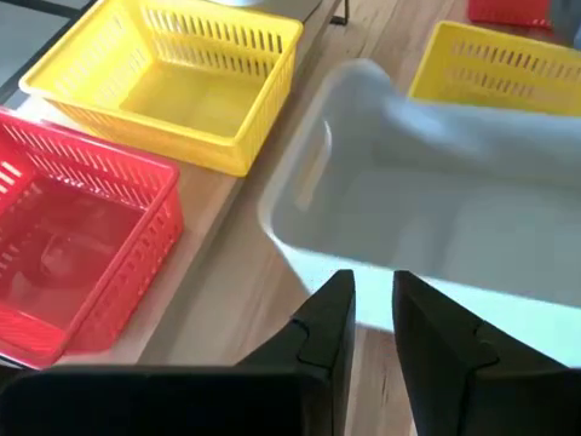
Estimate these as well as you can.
1. With columns numbered from the left edge, is the column shift that would bring the white basket at pixel (482, 198) to the centre negative or positive?
negative
2. Within the frame, could more equal-width items be lined up side by side to the left of the red basket at pixel (68, 217) than to its right?
no
3. After turning this image 90 degrees to the right, is the white basket at pixel (482, 198) in the bottom or top half?
bottom
4. Which half, bottom or top, does the red basket at pixel (68, 217) occupy after the frame is given a three-quarter turn clockwise?
bottom
